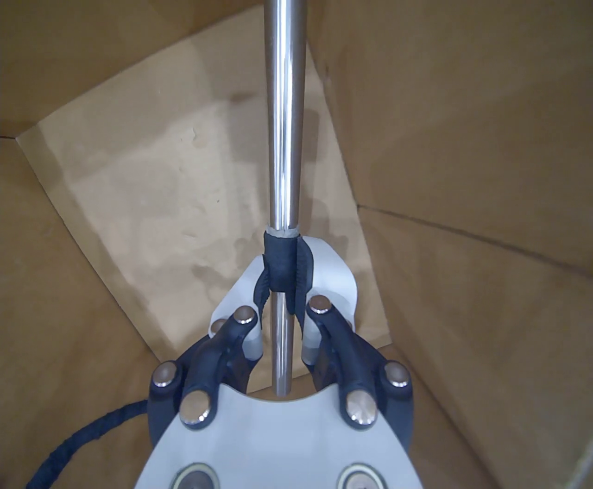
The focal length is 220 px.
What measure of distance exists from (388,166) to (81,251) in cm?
22.7

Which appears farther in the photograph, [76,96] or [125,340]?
[125,340]

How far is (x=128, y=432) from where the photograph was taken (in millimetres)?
153

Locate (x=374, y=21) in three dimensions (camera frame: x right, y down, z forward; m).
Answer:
(0.029, -0.078, 0.069)

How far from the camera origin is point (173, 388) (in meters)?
0.066

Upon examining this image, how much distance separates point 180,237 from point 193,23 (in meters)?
0.138

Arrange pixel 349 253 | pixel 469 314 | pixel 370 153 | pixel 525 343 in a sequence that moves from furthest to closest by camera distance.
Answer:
1. pixel 349 253
2. pixel 370 153
3. pixel 469 314
4. pixel 525 343

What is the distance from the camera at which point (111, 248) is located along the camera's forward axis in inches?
6.83

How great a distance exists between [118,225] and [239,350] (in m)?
0.153

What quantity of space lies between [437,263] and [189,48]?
193 mm

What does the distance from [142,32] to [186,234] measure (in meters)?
0.125

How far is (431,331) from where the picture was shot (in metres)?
0.128

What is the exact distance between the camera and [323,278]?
3.90 inches

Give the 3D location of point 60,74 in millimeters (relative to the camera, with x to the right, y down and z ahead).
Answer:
(-125, -97, 107)

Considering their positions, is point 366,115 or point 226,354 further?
point 366,115

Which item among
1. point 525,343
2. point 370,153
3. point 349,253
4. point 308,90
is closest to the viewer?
point 525,343

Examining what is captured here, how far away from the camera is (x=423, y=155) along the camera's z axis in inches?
3.05

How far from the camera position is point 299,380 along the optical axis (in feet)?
0.720

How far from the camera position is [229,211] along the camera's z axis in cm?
17.2

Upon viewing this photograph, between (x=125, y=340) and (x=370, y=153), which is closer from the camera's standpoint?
(x=370, y=153)

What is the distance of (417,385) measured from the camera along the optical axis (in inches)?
6.98

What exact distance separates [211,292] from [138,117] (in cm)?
14.2

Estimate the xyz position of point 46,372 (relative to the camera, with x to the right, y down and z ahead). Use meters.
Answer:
(-0.142, 0.071, 0.121)
